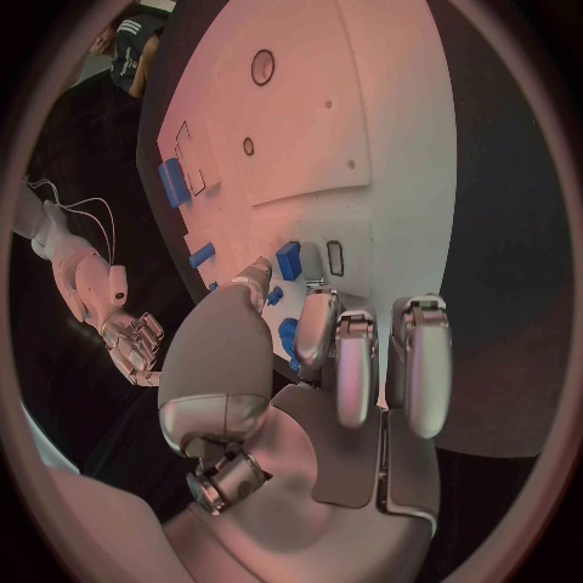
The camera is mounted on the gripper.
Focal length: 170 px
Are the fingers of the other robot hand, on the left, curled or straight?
Mostly curled
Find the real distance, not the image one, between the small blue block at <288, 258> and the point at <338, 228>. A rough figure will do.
about 4 cm
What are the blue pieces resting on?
The pale tabletop and boards
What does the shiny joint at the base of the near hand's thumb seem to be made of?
Metal
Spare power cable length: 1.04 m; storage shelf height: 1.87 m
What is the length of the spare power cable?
1.04 m
